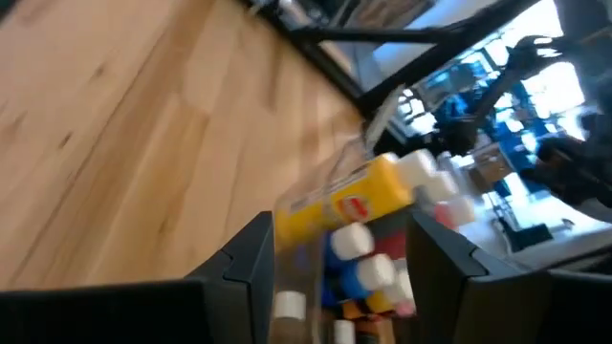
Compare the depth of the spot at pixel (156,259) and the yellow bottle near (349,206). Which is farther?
the yellow bottle near (349,206)
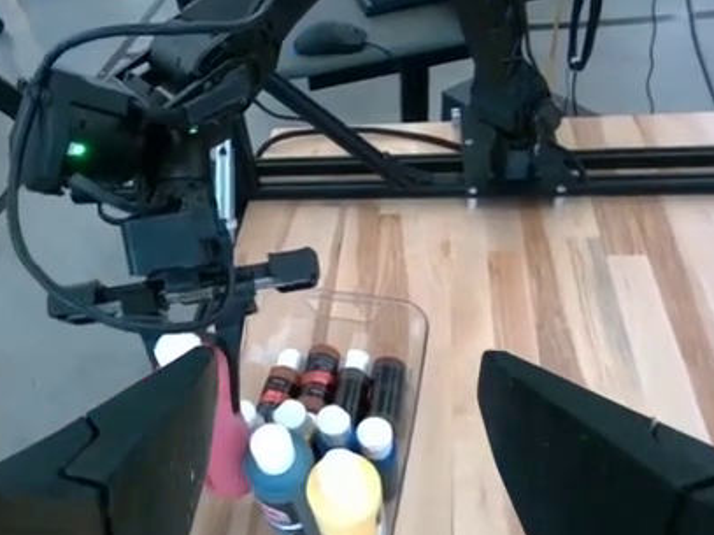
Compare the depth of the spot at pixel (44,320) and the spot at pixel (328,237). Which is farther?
the spot at pixel (44,320)
